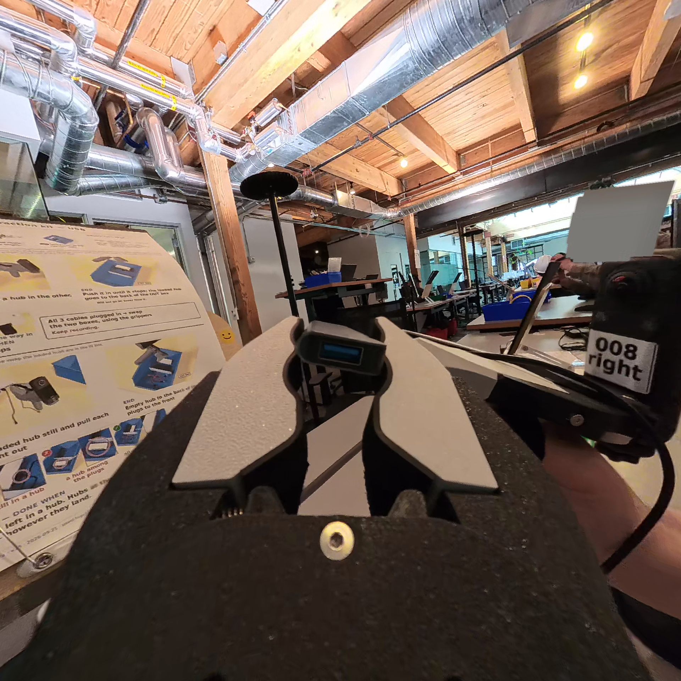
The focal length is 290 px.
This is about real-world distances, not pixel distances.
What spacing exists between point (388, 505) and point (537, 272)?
13.205 feet

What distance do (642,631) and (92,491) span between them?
0.516 meters

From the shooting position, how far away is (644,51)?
3377 millimetres

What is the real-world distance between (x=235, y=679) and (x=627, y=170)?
761.9cm

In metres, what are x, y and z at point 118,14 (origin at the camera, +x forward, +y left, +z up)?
(2.203, 1.713, 2.512)

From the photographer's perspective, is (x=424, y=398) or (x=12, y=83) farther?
(x=12, y=83)

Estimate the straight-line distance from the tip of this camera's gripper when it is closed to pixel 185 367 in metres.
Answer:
0.339

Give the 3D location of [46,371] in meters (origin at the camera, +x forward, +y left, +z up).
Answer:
(0.303, 0.312, -0.033)

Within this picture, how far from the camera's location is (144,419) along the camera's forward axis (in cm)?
34.6

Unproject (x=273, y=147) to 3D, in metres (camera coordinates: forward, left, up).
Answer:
(2.823, 0.661, 1.912)

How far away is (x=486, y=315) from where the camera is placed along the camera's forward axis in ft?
6.321

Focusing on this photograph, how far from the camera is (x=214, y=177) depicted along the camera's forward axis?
2.871m

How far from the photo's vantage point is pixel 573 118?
4638 mm

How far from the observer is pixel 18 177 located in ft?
6.975

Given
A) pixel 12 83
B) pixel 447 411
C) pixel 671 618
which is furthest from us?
pixel 12 83

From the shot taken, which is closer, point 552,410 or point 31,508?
point 552,410

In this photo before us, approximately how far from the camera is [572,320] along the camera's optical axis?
5.089ft

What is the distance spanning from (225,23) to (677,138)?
244.40 inches

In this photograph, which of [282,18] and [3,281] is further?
[282,18]

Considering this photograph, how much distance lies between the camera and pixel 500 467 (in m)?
0.066

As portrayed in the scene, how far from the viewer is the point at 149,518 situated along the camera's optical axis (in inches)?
2.18

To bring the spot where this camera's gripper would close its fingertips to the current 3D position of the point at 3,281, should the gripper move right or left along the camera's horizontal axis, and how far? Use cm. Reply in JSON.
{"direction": "left", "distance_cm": 37.1}

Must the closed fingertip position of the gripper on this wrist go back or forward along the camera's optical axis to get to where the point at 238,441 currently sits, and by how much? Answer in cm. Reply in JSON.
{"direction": "back", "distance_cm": 7.4}

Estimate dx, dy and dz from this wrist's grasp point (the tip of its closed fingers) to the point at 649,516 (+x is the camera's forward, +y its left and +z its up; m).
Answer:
(0.019, -0.178, -0.109)

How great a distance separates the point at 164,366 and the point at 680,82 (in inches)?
254.65

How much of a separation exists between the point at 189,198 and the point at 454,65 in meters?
3.665

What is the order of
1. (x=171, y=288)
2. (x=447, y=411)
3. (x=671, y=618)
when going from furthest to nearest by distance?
1. (x=171, y=288)
2. (x=671, y=618)
3. (x=447, y=411)
